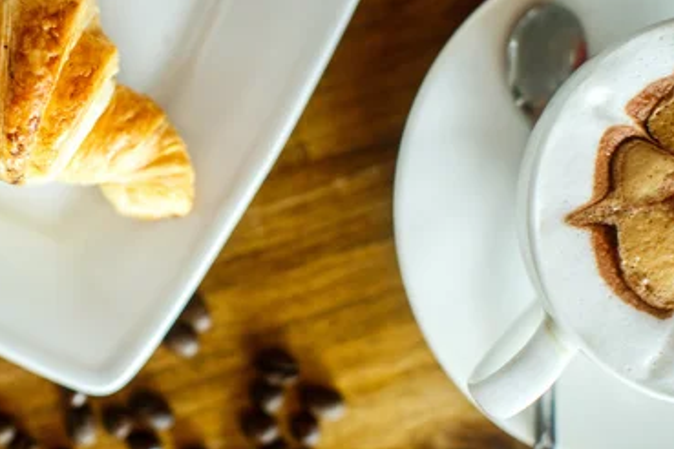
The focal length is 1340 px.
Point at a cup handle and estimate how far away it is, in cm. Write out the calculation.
Pixel: (519, 365)
Endpoints: (483, 409), (552, 323)
Size in pixels = √((552 - 483)² + (409 - 323)²) = 110 px
Actual size ≈ 2.8 cm
Depth = focal length × actual size / size in pixels = 1340 × 2.8 / 110 = 34.1 cm
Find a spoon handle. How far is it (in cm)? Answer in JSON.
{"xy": [545, 437], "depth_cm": 38.9}
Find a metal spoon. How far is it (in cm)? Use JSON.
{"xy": [532, 92], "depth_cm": 37.8}
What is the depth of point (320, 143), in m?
0.414
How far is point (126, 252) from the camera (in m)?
0.401
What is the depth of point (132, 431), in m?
0.430
